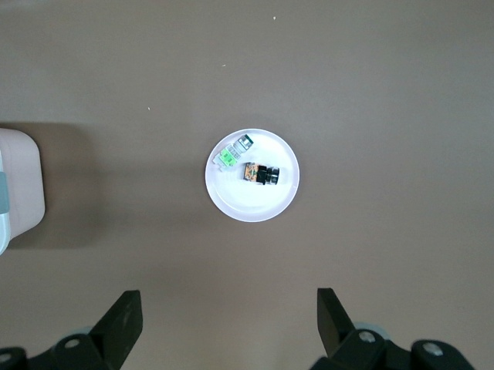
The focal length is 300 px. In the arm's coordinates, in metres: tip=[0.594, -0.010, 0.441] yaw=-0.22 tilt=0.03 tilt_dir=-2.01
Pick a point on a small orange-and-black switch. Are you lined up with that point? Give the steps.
Small orange-and-black switch: pixel (260, 174)
Spot straight below the gripper: (242, 184)
Error right in the picture ≈ 0.035 m
Error up in the picture ≈ 0.021 m
Picture right, in the arm's axes = (cos(yaw), sin(yaw)) = (cos(-0.22), sin(-0.22)) = (0.976, -0.218)
Picture up, in the arm's axes = (-sin(yaw), cos(yaw)) = (0.218, 0.976)
Move = error right × picture right + error up × picture up = 0.035 × (0.976, -0.218) + 0.021 × (0.218, 0.976) = (0.039, 0.013) m
Target = tip + move = (0.594, -0.010) + (0.039, 0.013) = (0.633, 0.003) m
Length of the move = √(0.039² + 0.013²) = 0.041 m
Lined up (within 0.02 m)? 0.041 ≥ 0.02, so no
